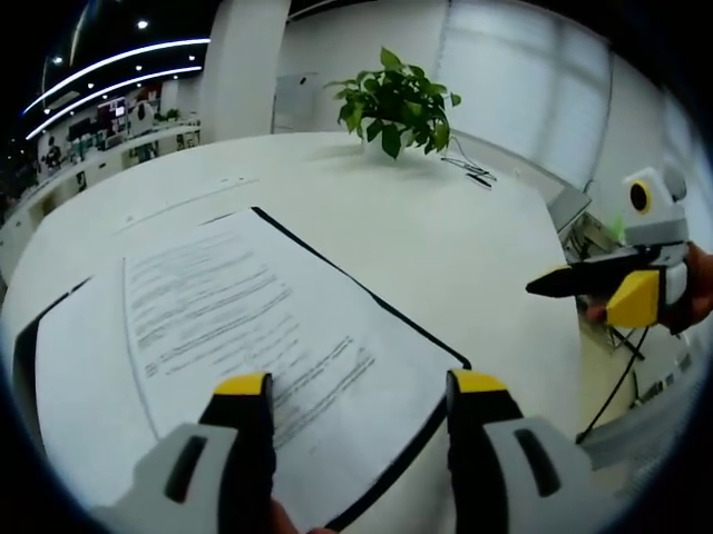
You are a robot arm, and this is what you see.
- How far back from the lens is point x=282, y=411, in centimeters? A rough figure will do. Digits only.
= 11
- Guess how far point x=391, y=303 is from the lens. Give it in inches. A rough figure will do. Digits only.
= 8
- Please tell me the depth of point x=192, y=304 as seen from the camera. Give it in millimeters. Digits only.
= 148
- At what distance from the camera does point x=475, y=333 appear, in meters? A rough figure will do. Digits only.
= 0.19
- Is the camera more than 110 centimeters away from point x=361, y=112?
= no
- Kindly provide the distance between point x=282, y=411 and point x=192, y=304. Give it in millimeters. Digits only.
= 110
